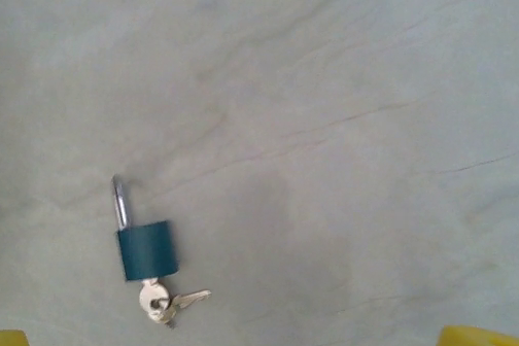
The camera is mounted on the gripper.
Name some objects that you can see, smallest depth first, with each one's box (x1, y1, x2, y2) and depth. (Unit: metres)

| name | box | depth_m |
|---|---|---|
| teal padlock | [112, 175, 179, 281] | 0.178 |
| silver key | [151, 289, 211, 327] | 0.191 |

